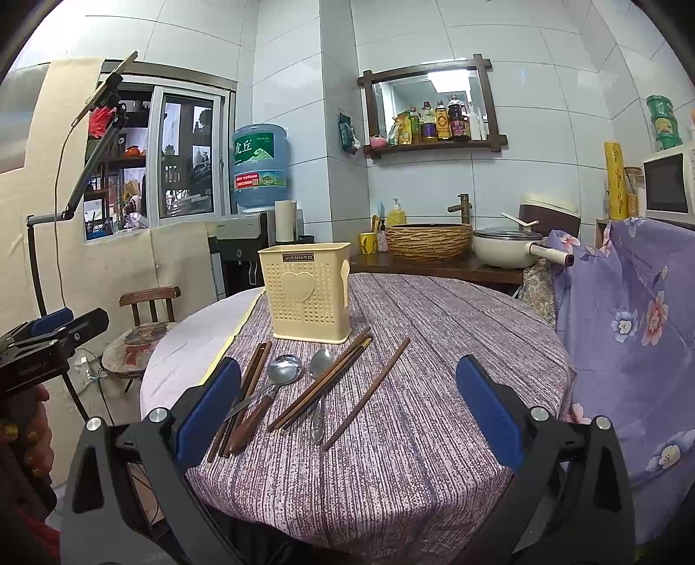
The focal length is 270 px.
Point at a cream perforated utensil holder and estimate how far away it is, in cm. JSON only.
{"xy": [305, 279], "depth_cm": 40.6}
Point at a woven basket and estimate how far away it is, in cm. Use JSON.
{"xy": [413, 242], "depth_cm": 98.0}
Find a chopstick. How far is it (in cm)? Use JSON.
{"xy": [377, 381], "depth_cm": 31.3}
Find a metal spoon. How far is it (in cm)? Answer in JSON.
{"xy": [322, 360], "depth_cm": 34.8}
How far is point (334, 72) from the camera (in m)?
1.072
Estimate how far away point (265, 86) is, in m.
1.159
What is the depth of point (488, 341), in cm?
37.9
